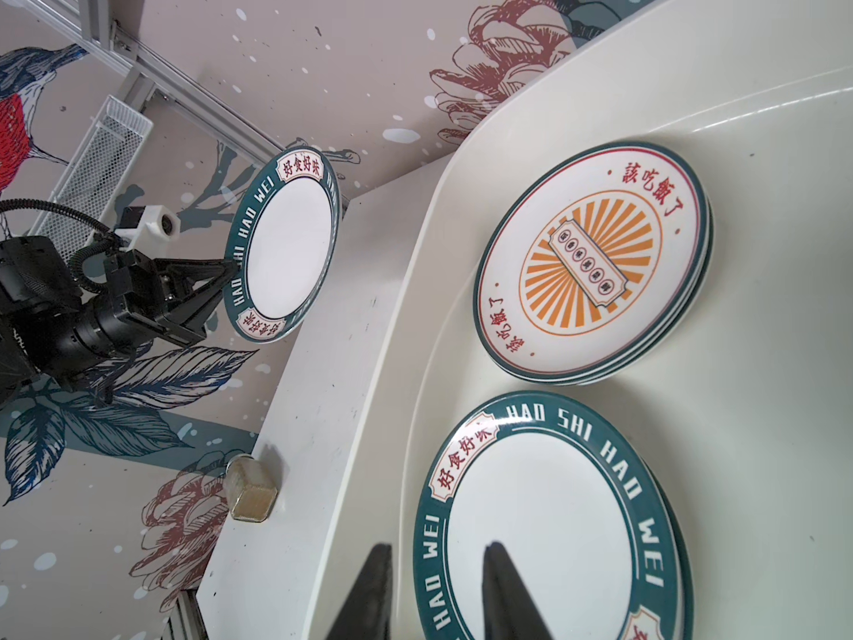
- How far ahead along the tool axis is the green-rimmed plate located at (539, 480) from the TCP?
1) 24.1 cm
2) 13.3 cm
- 2) 13.3 cm
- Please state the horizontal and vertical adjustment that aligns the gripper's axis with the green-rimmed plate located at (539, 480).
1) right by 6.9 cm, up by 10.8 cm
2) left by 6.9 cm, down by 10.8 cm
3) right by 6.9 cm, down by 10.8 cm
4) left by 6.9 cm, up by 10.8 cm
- 3) right by 6.9 cm, down by 10.8 cm
